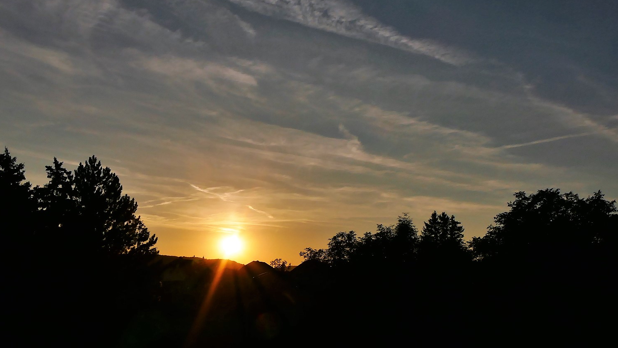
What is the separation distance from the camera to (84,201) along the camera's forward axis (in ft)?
111

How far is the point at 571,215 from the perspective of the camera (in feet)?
209

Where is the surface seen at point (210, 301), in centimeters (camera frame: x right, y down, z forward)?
(-1163, 1496, 4457)

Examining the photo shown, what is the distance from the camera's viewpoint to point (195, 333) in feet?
89.8

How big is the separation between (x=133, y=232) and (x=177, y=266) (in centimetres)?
3274

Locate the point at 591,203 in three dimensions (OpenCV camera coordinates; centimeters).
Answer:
(4565, 470, 6296)

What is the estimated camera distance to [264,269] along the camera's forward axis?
6863cm

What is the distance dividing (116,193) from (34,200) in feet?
21.5

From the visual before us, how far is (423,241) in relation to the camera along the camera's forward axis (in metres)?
13.2

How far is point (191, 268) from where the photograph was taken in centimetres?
6808

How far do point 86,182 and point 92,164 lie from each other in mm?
2033

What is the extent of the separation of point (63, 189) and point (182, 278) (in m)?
37.6

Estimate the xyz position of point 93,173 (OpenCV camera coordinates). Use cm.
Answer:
(-2008, -8, 3533)

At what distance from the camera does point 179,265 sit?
66.6 metres

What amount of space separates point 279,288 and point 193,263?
31.9 meters

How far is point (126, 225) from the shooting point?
1439 inches

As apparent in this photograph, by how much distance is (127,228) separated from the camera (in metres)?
36.4
